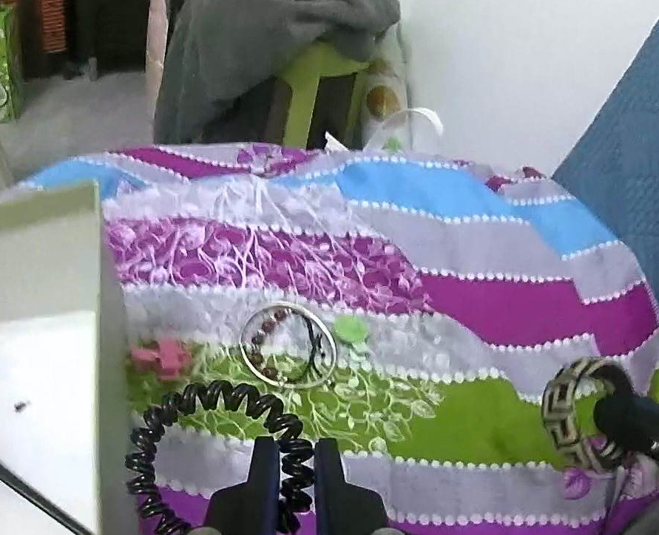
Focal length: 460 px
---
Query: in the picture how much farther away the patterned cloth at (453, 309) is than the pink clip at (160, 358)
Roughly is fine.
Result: 107mm
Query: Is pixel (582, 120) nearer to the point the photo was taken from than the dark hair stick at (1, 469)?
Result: nope
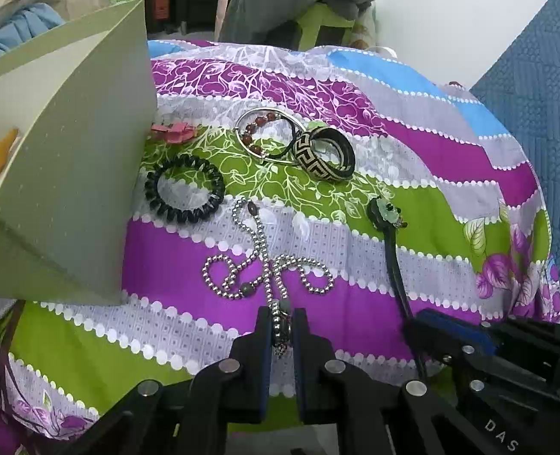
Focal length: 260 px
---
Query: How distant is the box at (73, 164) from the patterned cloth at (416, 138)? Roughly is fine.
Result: 314mm
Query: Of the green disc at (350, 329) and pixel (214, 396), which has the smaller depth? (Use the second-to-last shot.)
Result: pixel (214, 396)
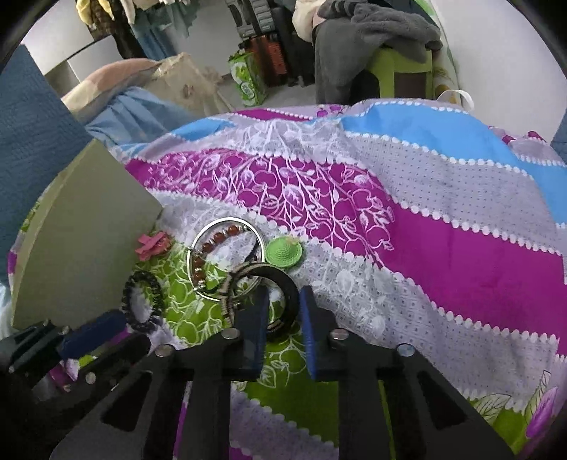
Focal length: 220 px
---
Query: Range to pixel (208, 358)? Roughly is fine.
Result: 64mm
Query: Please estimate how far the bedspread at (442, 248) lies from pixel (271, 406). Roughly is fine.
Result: 150mm
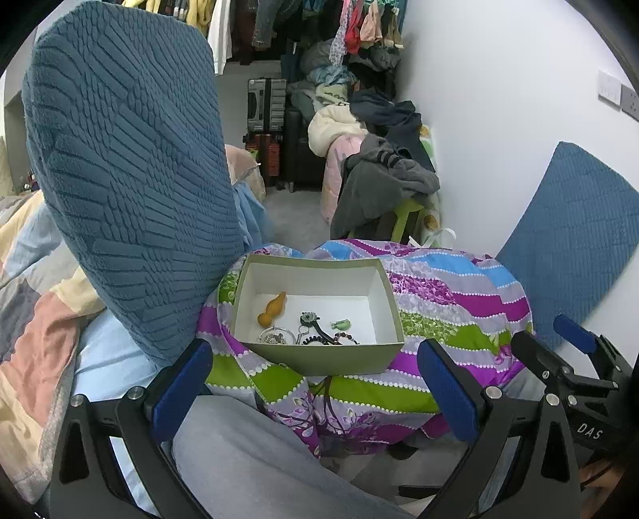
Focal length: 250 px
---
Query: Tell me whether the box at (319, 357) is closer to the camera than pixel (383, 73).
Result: yep
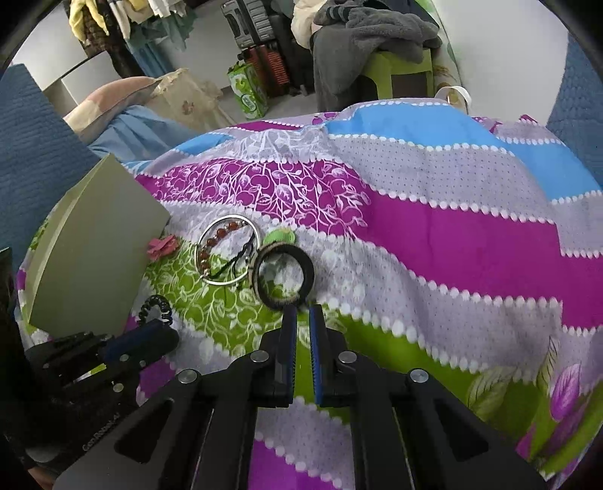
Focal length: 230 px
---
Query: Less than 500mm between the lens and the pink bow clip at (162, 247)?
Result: yep
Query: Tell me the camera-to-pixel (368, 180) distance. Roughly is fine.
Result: 181mm
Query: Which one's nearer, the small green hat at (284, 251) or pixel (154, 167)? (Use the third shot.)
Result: the small green hat at (284, 251)
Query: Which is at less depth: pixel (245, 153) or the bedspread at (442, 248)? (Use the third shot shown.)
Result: the bedspread at (442, 248)
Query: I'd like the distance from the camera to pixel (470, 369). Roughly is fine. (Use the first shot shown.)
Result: 308mm
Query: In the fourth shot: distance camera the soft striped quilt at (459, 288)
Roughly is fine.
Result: 552mm
